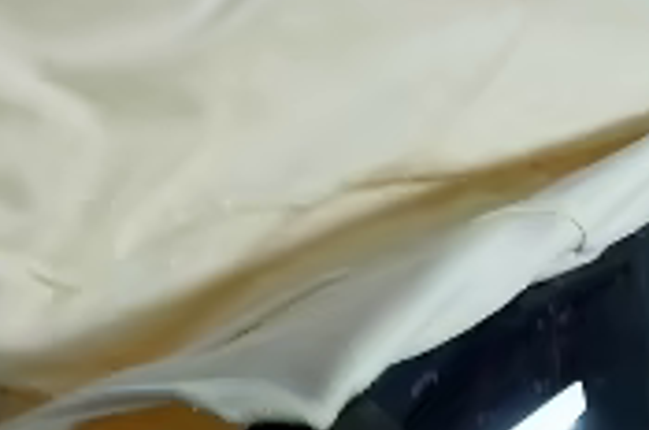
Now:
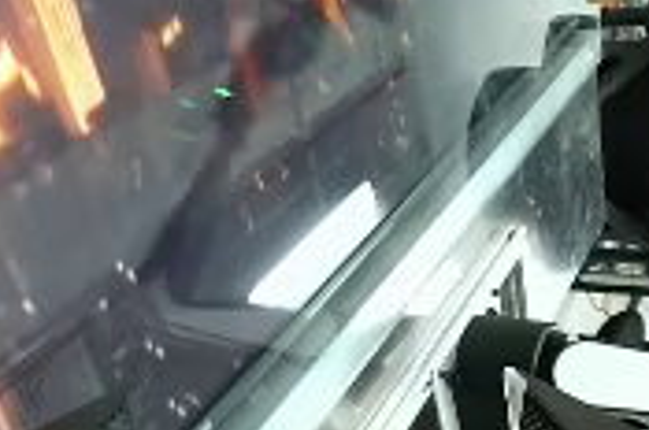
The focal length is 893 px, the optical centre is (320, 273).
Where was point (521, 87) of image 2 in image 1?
out of view
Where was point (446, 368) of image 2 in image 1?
out of view
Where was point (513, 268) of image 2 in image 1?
out of view
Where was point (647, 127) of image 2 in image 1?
out of view
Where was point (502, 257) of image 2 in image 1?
out of view
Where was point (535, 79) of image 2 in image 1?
out of view
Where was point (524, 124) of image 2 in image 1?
out of view
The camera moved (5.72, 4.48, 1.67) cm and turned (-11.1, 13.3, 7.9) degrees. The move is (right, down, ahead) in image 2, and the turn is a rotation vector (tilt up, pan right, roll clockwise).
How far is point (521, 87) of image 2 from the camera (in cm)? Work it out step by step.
Same point in image 1: out of view, so can't triangulate
Estimated depth ~ 91.1 cm
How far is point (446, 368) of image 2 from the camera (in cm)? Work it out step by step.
Same point in image 1: out of view, so can't triangulate
Estimated depth ~ 75.9 cm
